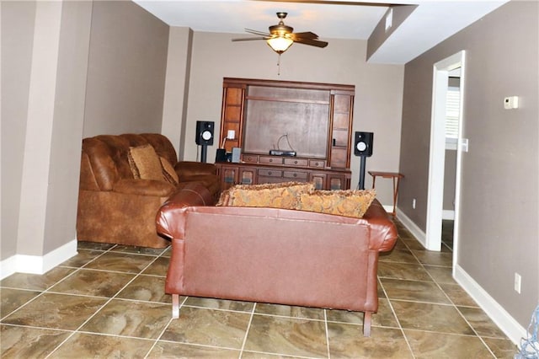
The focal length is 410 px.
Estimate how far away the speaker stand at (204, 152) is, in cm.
651.6
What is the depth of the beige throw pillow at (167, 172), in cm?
489.5
